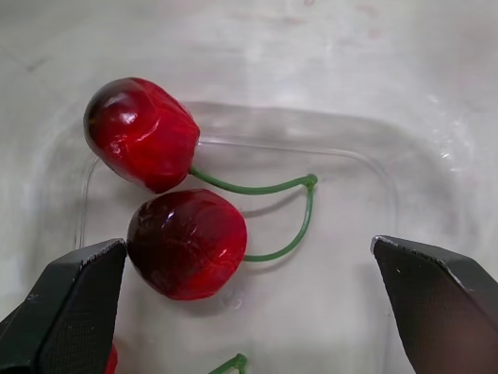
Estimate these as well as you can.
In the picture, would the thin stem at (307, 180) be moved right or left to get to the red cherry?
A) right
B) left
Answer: B) left
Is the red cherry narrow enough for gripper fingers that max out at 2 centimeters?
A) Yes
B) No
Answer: B) No
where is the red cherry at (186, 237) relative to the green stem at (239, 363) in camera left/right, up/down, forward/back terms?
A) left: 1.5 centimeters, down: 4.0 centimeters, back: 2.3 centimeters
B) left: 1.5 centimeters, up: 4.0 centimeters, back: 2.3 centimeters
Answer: B) left: 1.5 centimeters, up: 4.0 centimeters, back: 2.3 centimeters
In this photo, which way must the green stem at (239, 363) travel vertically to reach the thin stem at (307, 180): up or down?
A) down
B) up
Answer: B) up
